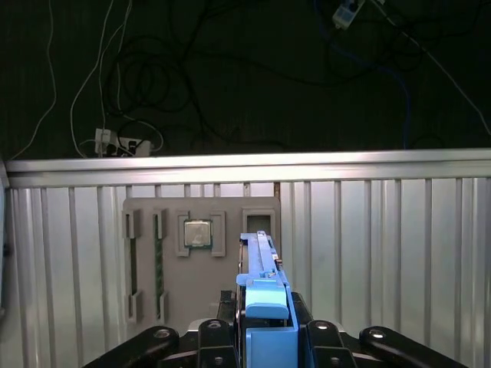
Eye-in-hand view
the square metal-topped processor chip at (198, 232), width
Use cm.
about 3.3 centimetres
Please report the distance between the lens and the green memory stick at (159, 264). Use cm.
about 39.6 centimetres
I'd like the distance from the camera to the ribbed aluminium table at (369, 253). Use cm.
about 40.3 centimetres
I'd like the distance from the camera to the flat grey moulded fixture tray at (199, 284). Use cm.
about 40.2 centimetres
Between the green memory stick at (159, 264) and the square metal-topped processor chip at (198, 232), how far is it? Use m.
about 0.068 metres
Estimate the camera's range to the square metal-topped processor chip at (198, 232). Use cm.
about 38.8 centimetres
